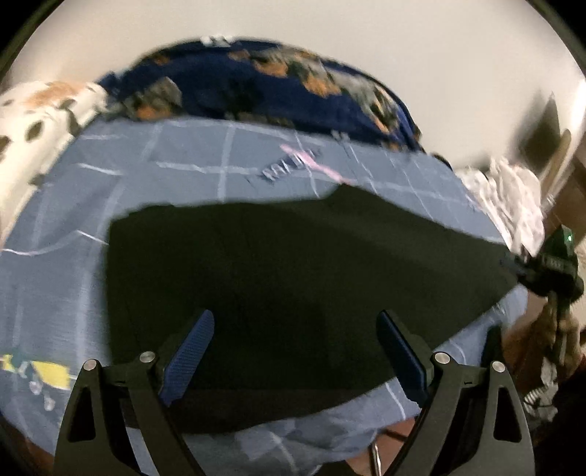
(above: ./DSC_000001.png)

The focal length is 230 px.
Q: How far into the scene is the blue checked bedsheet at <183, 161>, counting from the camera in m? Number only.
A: 0.259
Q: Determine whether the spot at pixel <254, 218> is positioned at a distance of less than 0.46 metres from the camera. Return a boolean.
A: True
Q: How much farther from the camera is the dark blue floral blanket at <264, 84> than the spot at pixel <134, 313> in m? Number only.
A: 0.206
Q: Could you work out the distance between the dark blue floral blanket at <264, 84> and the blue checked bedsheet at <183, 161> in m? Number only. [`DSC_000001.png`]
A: 0.217
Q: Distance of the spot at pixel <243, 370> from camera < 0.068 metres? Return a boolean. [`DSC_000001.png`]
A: False
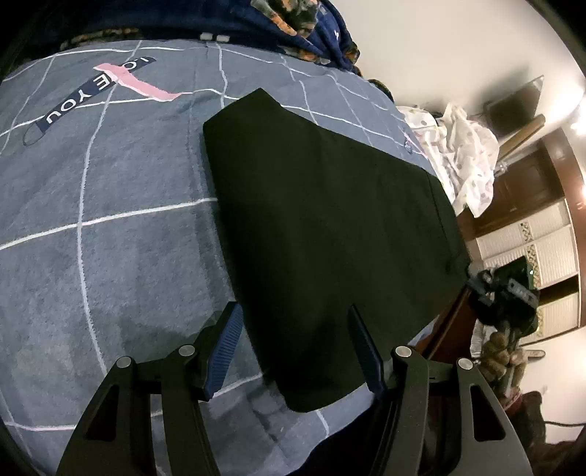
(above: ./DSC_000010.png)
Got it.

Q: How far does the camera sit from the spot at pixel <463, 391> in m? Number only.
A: 0.048
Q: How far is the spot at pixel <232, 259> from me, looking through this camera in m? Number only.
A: 0.148
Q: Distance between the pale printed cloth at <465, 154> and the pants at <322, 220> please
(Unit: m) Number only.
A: 1.067
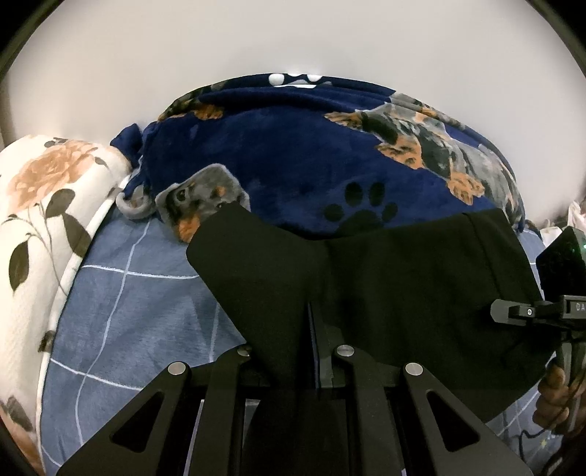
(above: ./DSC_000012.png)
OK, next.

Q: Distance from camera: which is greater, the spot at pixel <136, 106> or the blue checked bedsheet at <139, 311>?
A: spot at pixel <136, 106>
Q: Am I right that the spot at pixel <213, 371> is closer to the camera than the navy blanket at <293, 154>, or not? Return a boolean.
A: True
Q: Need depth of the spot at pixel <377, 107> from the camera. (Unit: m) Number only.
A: 0.252
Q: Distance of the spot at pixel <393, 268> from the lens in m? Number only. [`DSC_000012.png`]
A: 0.141
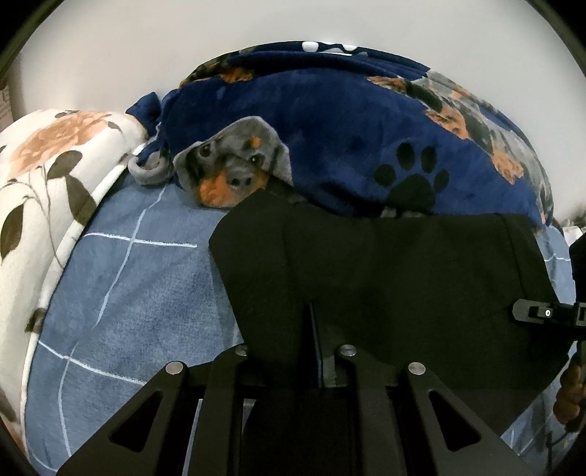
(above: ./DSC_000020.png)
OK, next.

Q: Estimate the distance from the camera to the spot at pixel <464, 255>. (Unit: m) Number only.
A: 0.143
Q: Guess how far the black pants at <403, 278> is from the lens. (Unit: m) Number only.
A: 0.137
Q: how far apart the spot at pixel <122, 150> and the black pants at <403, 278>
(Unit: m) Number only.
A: 0.337
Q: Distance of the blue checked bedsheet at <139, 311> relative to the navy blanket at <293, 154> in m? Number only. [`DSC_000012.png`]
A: 0.211
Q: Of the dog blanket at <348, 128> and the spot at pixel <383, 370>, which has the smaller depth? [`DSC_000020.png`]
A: spot at pixel <383, 370>
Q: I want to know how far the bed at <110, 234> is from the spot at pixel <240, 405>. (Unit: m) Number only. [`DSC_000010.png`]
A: 0.135
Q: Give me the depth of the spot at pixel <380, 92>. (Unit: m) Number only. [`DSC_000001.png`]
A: 0.440
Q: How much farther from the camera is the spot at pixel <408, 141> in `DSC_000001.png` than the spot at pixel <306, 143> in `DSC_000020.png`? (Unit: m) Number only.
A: 0.386
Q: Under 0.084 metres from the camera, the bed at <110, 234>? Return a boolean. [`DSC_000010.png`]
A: False
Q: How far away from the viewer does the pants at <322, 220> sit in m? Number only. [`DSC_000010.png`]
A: 0.155
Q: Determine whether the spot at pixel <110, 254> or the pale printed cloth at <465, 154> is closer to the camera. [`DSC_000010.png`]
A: spot at pixel <110, 254>
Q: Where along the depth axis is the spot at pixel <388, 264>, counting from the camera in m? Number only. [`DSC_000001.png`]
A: 0.233
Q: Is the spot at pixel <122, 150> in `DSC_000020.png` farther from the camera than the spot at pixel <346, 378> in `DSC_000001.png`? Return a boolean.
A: True
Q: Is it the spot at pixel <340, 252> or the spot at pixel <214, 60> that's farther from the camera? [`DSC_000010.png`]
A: spot at pixel <214, 60>
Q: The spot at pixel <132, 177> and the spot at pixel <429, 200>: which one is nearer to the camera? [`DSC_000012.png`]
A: spot at pixel <429, 200>
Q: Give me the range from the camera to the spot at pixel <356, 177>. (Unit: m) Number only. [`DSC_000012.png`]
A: 0.208
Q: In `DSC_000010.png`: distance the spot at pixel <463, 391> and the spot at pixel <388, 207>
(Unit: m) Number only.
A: 0.180
